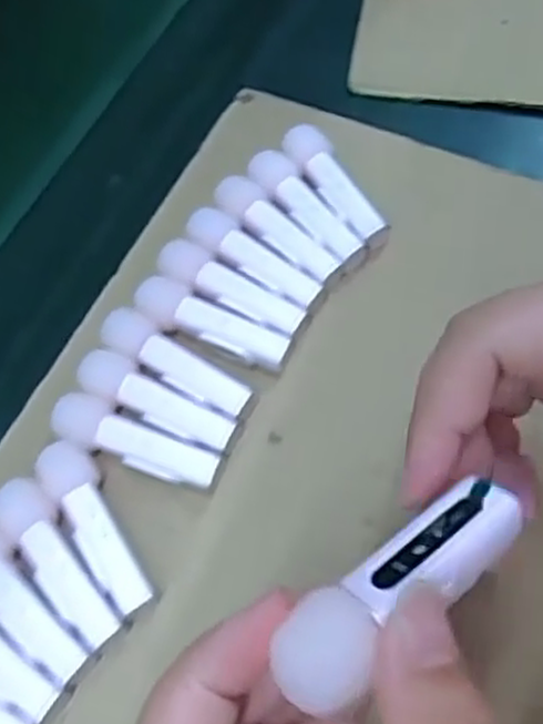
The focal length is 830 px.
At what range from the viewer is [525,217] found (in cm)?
34.5

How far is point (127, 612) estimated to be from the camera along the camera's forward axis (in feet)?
0.903

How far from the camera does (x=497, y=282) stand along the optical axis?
0.338 meters

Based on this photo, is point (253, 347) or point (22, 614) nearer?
point (22, 614)

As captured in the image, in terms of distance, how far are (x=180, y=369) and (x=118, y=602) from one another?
8.2 centimetres

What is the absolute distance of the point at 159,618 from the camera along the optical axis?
0.950 feet

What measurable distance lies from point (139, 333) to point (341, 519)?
0.101 metres

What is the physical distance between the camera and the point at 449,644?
0.538 ft

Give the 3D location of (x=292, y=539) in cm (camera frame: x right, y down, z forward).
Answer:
(0.7, 6.1, 30.0)

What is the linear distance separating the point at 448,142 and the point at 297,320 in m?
0.119

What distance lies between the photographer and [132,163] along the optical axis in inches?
14.61

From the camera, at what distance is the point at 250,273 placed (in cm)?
32.7

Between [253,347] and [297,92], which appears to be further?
[297,92]

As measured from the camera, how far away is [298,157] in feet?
1.145

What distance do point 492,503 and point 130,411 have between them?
152 millimetres

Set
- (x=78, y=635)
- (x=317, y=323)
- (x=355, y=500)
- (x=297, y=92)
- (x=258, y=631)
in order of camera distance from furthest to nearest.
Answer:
1. (x=297, y=92)
2. (x=317, y=323)
3. (x=355, y=500)
4. (x=78, y=635)
5. (x=258, y=631)

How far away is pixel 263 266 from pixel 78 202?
0.095 m

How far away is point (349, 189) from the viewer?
338mm

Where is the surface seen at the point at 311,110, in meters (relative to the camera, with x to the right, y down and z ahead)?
(0.019, -0.115, 0.373)

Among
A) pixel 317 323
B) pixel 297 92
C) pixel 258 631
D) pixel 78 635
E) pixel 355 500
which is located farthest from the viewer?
pixel 297 92

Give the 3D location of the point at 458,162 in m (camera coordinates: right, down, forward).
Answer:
(0.081, -0.087, 0.358)

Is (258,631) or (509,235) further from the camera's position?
(509,235)

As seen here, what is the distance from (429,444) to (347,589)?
42 millimetres
